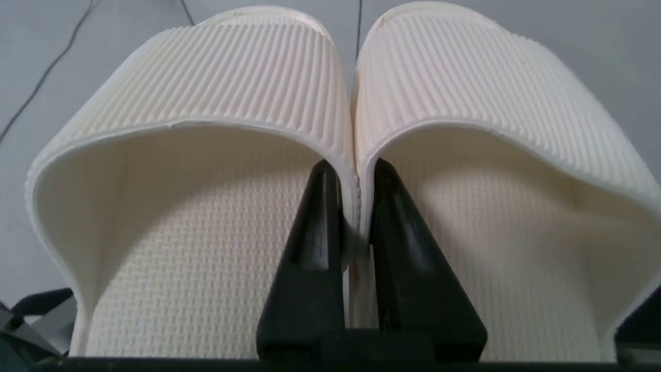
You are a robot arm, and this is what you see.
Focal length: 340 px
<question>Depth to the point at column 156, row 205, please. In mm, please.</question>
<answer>Somewhere near 131 mm.</answer>
